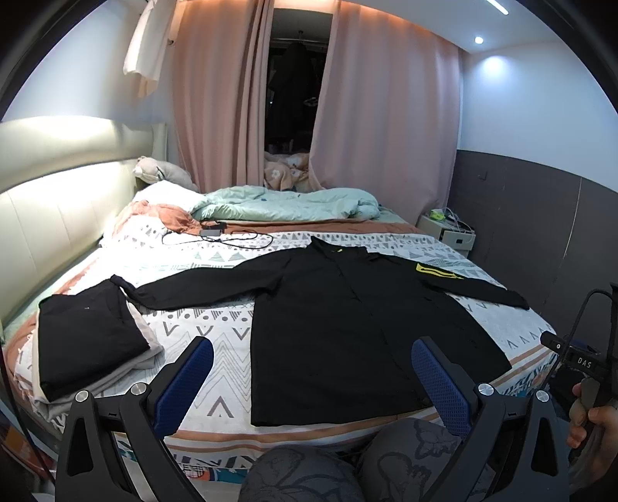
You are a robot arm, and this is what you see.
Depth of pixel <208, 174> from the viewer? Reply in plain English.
The estimated depth of pixel <208, 174> from the camera is 1.7 m.

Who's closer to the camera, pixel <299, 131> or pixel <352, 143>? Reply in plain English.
Comparing pixel <299, 131> with pixel <352, 143>, the nearer to the camera is pixel <352, 143>.

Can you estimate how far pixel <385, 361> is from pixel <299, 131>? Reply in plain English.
In the real scene, pixel <299, 131> and pixel <385, 361> are separated by 2.2 m, point to point.

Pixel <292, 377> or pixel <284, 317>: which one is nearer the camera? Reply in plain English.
Of pixel <284, 317> and pixel <292, 377>, the one nearer the lens is pixel <292, 377>.

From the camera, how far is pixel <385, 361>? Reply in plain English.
Relative to the camera, pixel <385, 361> sits at a depth of 0.4 m.

